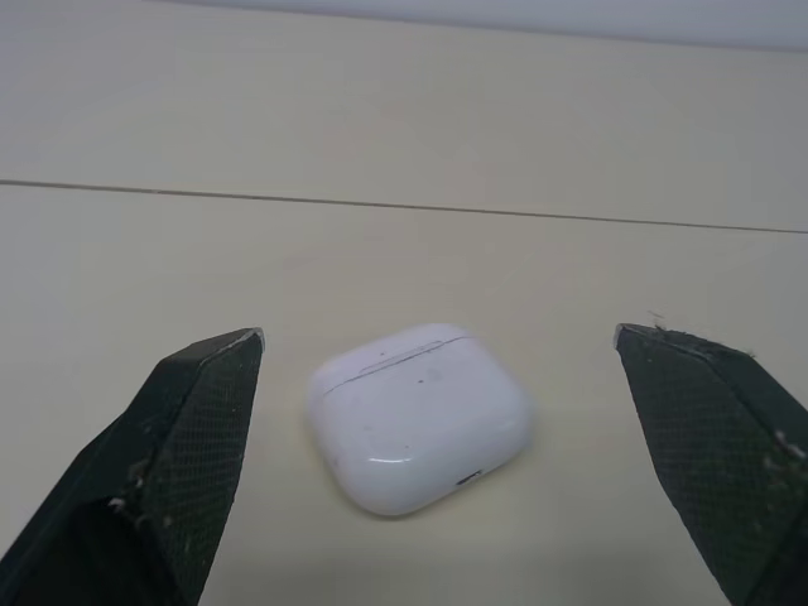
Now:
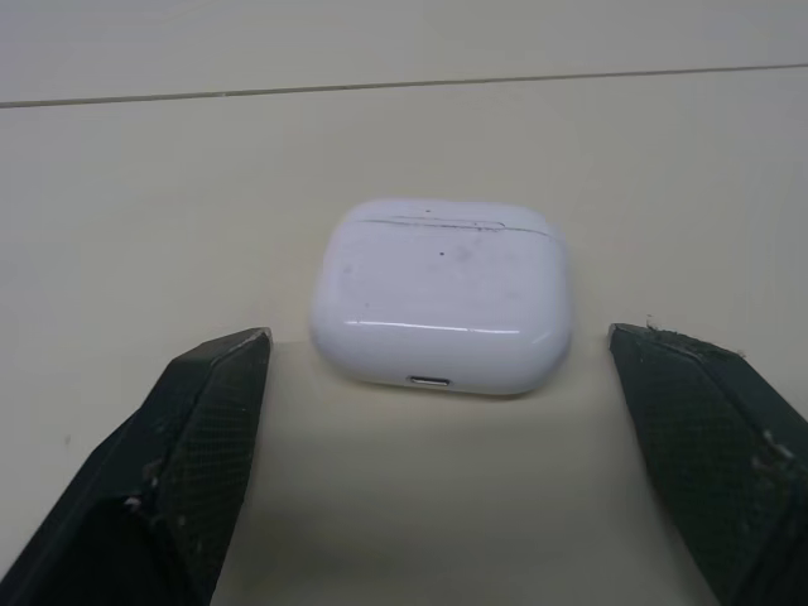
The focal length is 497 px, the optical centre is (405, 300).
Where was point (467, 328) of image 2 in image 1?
moved
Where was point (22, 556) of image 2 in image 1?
on the gripper
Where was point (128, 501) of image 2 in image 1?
on the gripper
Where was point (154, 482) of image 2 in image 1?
on the gripper
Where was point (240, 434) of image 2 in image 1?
on the gripper
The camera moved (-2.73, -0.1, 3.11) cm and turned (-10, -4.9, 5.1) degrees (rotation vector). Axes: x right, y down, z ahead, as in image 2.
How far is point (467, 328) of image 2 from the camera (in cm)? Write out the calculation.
Same point in image 1: it moved, so can't triangulate
Estimated depth ≈ 9.1 cm
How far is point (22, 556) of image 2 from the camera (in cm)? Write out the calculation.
Same point in image 1: it moves with the camera, so can't triangulate
Estimated depth ≈ 5.6 cm
